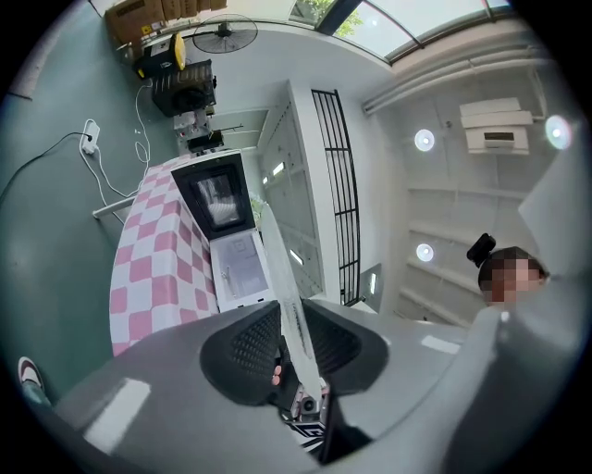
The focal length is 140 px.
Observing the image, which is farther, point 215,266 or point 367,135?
point 367,135

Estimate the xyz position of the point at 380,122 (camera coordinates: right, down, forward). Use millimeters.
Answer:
(2371, -3018, 2765)

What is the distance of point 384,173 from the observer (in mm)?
2955

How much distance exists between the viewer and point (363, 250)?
3222 mm

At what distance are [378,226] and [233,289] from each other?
3574 millimetres

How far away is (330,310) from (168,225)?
53.9 centimetres

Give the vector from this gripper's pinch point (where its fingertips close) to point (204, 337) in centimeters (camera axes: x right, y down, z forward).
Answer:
(-5.2, -0.2, -5.6)

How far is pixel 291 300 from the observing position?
11.0cm

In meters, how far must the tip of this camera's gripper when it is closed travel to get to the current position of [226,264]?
0.597

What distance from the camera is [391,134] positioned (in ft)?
8.717

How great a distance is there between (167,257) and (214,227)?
0.276 metres

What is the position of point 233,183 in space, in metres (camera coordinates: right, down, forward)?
(-0.216, -0.189, 0.477)

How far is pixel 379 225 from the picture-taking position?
124.14 inches

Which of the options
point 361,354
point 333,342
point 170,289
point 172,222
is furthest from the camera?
point 172,222

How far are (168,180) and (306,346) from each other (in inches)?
32.11

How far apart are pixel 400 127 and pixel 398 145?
0.480 m

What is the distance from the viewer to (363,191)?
9.566 ft

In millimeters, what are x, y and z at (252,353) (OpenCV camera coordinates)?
(-26, 78, 74)

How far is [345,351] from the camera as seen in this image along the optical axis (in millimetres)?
62

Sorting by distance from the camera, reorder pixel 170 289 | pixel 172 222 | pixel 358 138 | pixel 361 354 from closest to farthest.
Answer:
1. pixel 361 354
2. pixel 170 289
3. pixel 172 222
4. pixel 358 138

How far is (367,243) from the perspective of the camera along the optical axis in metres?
3.193

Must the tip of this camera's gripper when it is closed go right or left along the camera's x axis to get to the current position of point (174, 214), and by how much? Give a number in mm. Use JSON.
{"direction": "left", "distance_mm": 430}

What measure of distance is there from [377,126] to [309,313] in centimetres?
458.7

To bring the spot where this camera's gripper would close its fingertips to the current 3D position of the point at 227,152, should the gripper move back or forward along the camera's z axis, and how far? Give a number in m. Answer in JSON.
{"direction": "forward", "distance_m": 0.293}

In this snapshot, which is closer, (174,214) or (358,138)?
(174,214)

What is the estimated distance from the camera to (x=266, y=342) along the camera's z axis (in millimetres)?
89

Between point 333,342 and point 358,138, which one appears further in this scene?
point 358,138
